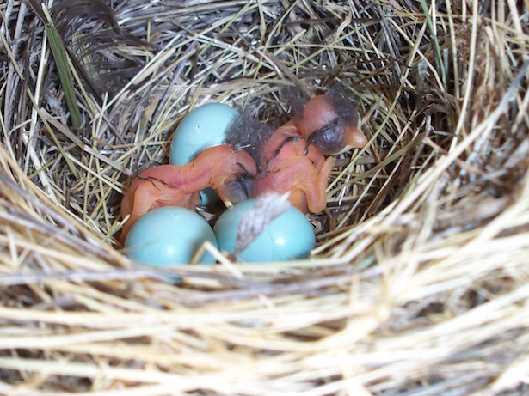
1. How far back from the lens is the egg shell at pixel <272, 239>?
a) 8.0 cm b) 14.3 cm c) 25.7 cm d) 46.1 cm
b
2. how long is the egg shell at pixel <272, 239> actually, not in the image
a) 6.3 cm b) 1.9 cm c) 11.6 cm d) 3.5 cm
b
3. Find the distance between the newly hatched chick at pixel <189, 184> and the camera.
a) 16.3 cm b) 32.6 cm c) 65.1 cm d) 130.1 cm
a
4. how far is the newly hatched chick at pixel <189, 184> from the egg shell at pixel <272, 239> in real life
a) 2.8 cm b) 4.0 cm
a
